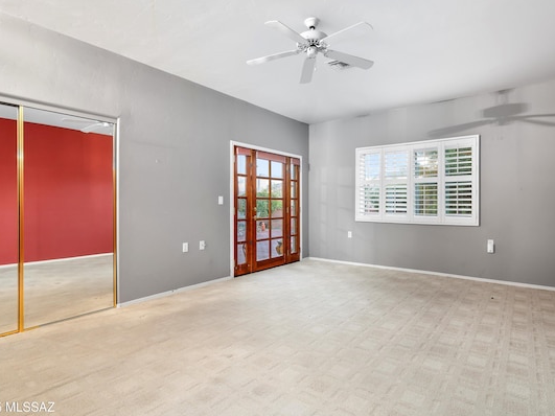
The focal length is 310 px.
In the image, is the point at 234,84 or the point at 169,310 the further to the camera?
the point at 234,84

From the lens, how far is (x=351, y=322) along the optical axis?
3010 mm

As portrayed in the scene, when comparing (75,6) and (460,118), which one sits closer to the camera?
(75,6)

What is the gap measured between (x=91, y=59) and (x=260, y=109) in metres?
2.60

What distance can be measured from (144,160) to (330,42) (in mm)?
2502

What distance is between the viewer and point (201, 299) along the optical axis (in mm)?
3870

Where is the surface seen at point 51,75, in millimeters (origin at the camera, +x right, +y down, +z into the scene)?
(-2160, -1273, 3135)

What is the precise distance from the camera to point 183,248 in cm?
425

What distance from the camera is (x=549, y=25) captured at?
8.76ft

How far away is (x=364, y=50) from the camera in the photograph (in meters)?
3.27

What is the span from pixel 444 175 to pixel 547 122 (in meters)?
1.42

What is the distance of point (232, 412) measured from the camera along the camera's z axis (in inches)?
69.4

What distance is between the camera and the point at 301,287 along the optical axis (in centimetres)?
430

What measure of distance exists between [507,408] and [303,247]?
4.71 metres

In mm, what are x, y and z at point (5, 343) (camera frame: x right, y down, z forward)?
(-2273, 1137, 2794)

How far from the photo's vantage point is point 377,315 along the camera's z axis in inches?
125

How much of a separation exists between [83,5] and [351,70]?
2.75 meters

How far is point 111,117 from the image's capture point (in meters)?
3.59

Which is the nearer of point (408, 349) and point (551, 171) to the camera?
point (408, 349)

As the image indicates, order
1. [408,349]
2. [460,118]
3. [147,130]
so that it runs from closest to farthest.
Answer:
1. [408,349]
2. [147,130]
3. [460,118]

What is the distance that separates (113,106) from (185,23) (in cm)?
133

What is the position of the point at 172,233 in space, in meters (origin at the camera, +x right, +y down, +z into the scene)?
(-1.34, 0.33, 4.13)

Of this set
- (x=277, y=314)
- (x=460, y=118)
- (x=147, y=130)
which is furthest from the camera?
(x=460, y=118)
